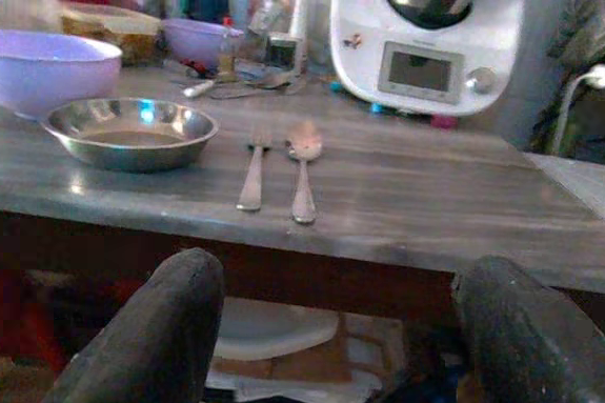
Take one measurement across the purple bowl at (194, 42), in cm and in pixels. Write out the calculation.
Actual size ≈ 8.8 cm
Endpoints: (166, 35), (219, 48)
Size in pixels = √((219 − 166)² + (48 − 35)²) = 55 px
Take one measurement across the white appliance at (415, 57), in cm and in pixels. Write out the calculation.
Actual size ≈ 27.3 cm
Endpoints: (333, 57), (516, 57)
Size in pixels = 516 − 333 = 183 px
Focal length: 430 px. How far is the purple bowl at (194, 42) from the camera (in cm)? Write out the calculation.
Distance = focal length × actual size / size in pixels = 430 × 8.8 / 55 = 68.8 cm
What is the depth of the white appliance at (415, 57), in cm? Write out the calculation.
Distance = focal length × actual size / size in pixels = 430 × 27.3 / 183 = 64.1 cm
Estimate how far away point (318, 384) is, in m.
0.722
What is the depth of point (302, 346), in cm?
77.0
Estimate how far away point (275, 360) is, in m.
0.750
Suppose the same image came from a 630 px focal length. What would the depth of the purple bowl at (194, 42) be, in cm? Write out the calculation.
Distance = focal length × actual size / size in pixels = 630 × 8.8 / 55 = 100.8 cm
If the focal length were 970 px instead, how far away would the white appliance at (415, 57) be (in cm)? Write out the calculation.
Distance = focal length × actual size / size in pixels = 970 × 27.3 / 183 = 144.7 cm
